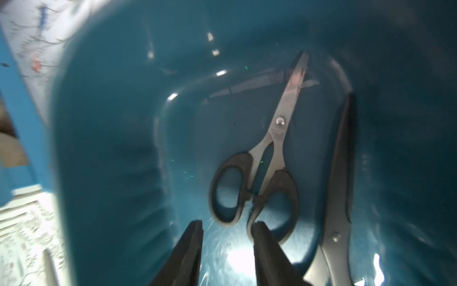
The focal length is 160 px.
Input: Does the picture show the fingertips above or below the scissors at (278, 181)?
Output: Below.
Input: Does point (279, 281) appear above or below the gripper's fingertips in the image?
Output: Below.
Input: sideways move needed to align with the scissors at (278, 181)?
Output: Right 3.6 cm.
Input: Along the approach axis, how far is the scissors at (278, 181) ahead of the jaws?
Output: 2.6 cm.
